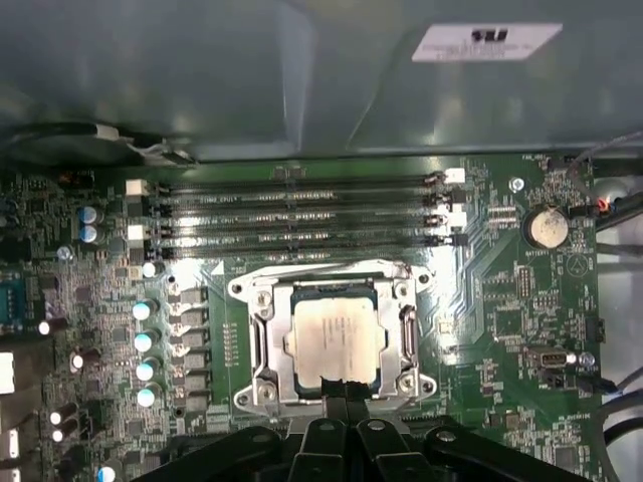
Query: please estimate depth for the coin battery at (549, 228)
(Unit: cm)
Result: about 20.4 cm
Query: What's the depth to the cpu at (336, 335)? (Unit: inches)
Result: about 7.7 in
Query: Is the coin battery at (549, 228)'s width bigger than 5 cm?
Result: no
